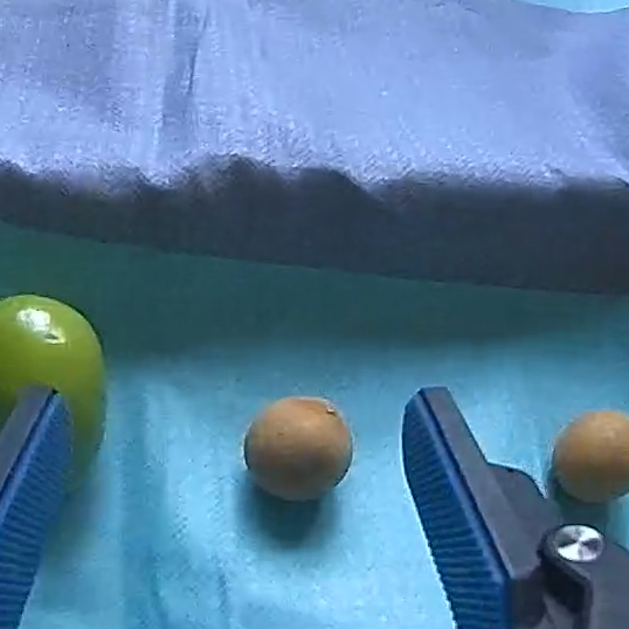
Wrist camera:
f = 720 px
In a horizontally flipped copy of this photo, is the small brown round fruit at pixel column 297, row 447 to the left or right of the green fruit at pixel column 37, row 364? left
If the small brown round fruit at pixel column 297, row 447 tows the green fruit at pixel column 37, row 364 behind it, which way is the pair heading in the image, right or left? right
